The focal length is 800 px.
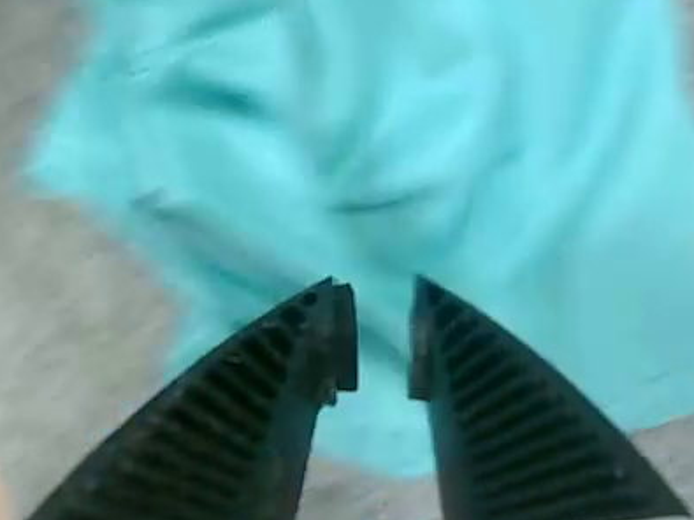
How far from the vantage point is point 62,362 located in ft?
0.787

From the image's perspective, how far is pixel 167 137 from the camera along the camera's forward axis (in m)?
0.205

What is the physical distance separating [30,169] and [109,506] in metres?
0.144

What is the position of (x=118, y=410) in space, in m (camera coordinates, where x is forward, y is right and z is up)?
(0.248, -0.067, -0.044)

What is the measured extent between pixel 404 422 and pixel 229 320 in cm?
6.2

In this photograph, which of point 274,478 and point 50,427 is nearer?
point 274,478

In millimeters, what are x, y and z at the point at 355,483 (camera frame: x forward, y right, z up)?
(262, 3, -71)

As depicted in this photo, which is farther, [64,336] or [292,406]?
[64,336]

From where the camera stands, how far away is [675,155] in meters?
0.209

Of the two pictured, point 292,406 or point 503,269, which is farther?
point 503,269

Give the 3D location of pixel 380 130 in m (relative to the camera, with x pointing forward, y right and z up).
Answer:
(0.202, 0.008, 0.033)

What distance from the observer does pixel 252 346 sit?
11.6 centimetres

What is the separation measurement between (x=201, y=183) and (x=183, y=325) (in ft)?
0.152

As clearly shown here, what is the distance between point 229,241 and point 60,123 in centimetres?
5.2

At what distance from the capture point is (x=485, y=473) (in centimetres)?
9.2

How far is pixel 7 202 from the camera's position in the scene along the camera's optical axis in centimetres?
21.6

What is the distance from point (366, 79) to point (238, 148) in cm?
3.7

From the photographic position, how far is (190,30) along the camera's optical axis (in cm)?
19.3

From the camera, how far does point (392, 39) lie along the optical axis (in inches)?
7.62

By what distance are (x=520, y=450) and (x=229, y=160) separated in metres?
0.132

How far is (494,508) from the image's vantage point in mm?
87
